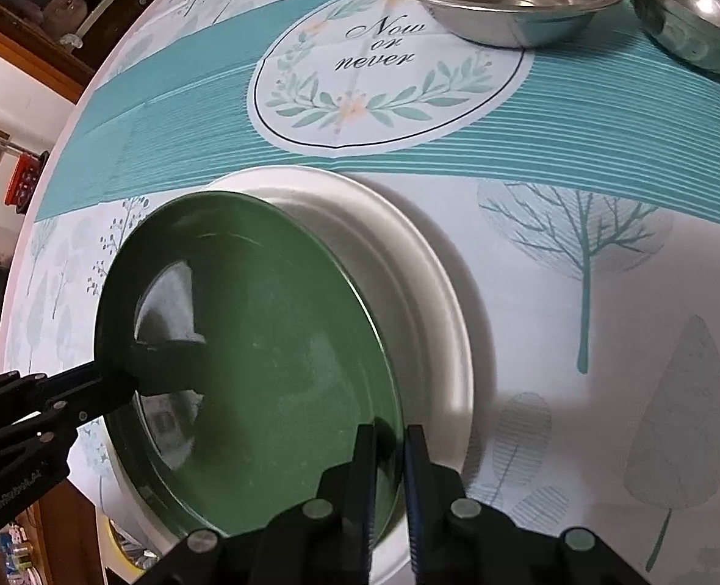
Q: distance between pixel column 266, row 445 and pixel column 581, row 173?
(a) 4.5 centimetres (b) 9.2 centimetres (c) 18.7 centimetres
c
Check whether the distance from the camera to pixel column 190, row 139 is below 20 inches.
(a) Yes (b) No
a
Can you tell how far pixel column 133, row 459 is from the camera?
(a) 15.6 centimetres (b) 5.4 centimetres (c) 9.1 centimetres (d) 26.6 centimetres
a
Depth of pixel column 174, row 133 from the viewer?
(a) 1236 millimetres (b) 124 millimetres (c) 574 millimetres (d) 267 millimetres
d
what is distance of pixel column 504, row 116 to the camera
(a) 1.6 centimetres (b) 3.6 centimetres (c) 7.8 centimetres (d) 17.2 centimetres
d
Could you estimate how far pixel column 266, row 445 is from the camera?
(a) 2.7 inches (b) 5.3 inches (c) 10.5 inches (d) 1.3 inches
b
